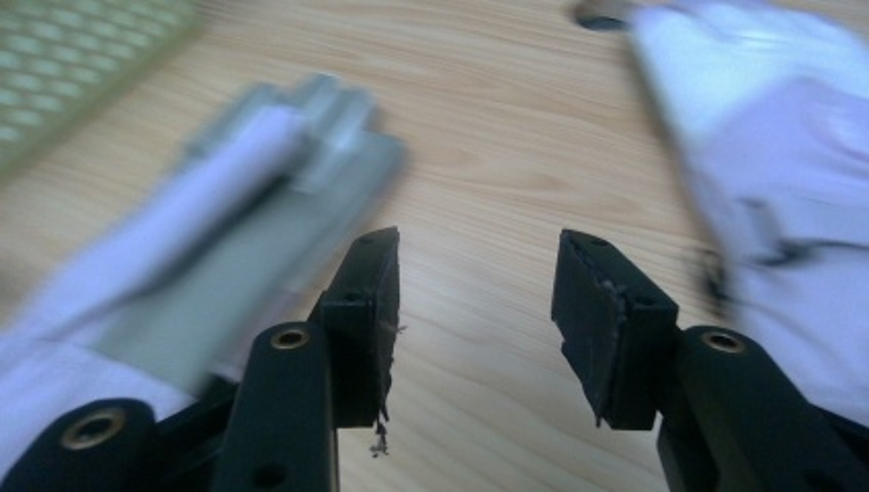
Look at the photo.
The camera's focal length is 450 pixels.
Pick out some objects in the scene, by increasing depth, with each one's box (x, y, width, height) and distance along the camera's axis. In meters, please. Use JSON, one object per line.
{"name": "lavender cloth", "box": [0, 107, 305, 369], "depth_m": 0.166}
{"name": "lavender cloth", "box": [631, 0, 238, 426], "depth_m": 0.191}
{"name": "green plastic basket", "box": [0, 0, 197, 174], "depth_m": 0.278}

